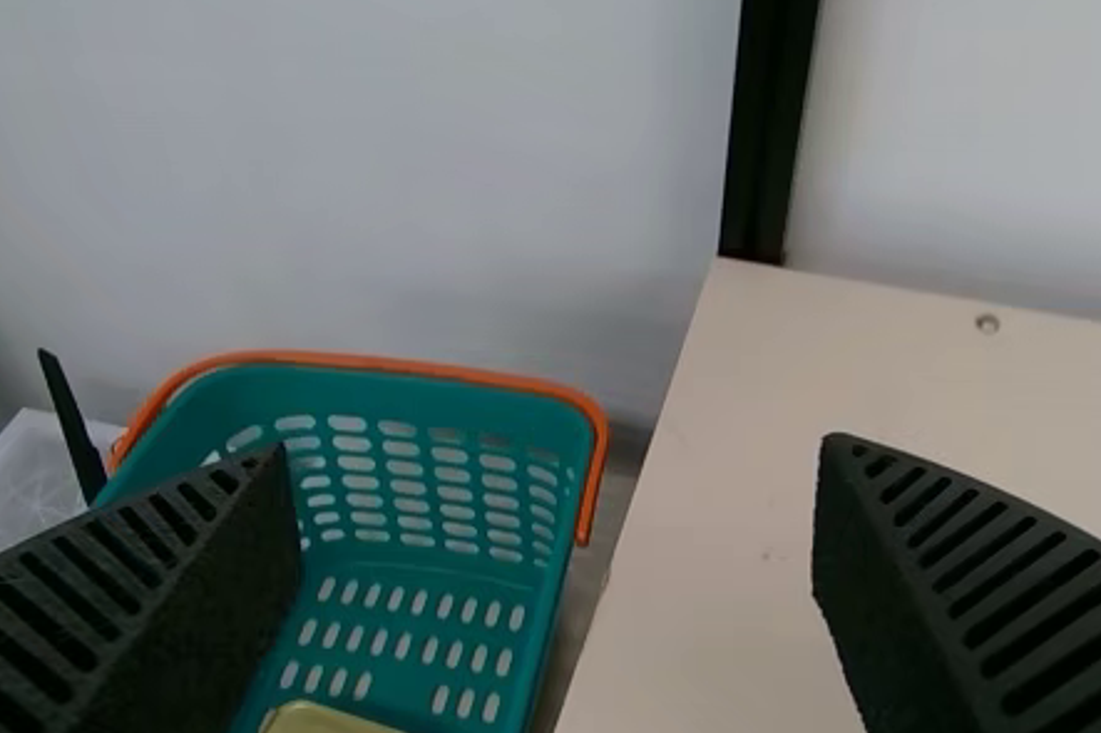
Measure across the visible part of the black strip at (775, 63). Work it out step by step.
Physical span ≈ 3.9 cm
Edge pixels: (736, 59), (808, 68)
Span in the image = √((808 - 736)² + (68 - 59)²) = 73 px
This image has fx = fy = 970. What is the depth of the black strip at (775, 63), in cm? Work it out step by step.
Depth = focal length × physical span / span in the image = 970 × 3.9 / 73 = 51.8 cm
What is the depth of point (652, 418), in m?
0.812
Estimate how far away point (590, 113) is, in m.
0.621
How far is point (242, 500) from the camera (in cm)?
11.8
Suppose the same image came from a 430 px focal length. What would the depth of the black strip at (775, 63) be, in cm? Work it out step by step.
Depth = focal length × physical span / span in the image = 430 × 3.9 / 73 = 23.0 cm
